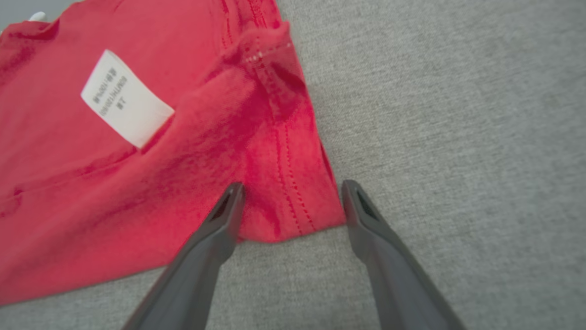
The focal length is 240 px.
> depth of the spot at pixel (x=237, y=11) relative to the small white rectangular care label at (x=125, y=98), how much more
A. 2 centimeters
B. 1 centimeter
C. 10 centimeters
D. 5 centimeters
D
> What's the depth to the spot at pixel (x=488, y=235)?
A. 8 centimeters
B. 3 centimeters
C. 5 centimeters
A
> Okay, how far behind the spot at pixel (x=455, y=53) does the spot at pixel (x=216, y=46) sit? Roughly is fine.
3 centimeters
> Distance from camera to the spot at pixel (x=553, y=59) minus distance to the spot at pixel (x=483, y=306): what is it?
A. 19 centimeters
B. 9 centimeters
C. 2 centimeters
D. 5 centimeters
C
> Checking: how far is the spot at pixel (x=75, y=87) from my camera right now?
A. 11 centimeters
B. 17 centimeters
B
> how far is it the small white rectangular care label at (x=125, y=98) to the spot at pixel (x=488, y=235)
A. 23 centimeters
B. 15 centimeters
B
